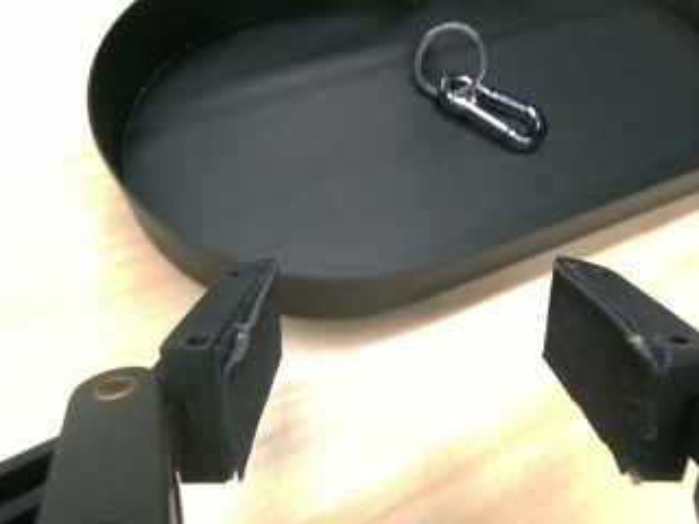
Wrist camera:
To protect a centred gripper from the silver carabiner clip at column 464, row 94, on which side should a bumper pad go, left or right? right
Nudging the silver carabiner clip so it sits further from the image's vertical centre line means moving it which way, left or right? right
